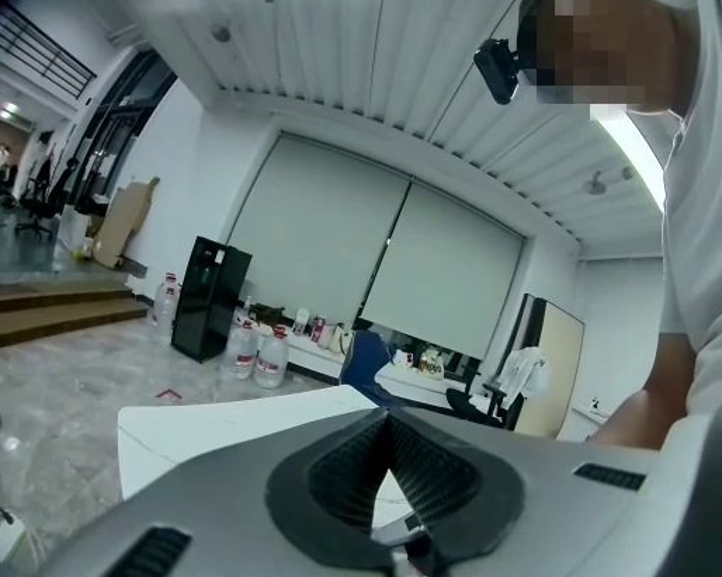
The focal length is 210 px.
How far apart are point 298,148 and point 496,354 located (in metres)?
3.861

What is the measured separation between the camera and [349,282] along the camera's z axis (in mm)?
2584

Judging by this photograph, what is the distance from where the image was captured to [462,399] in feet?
6.663

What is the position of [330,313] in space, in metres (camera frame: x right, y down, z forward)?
(-0.373, 0.308, 2.588)

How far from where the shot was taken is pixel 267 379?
5.979 feet

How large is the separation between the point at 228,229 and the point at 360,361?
2.264 m

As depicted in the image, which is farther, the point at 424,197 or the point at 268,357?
the point at 424,197

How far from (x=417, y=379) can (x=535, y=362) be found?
132.3cm

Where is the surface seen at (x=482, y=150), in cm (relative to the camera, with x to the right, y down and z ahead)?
(131.1, -158.4, 194.6)

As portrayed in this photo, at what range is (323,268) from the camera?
8.424ft

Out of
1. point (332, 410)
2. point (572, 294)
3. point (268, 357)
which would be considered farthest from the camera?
point (572, 294)

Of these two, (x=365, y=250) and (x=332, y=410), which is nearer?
(x=332, y=410)

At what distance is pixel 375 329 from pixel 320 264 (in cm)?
104.9

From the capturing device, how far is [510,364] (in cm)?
193.0

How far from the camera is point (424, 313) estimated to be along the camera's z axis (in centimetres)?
262.9

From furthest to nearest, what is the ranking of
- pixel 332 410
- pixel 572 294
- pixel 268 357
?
pixel 572 294
pixel 268 357
pixel 332 410

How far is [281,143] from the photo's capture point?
255.3 centimetres

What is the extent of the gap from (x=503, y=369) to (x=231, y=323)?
10.134 feet

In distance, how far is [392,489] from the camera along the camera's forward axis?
1.138 feet

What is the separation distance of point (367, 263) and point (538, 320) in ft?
7.553

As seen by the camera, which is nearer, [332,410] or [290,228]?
[332,410]

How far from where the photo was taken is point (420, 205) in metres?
2.589

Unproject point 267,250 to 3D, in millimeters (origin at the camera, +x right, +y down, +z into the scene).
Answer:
(-1146, -472, 2532)
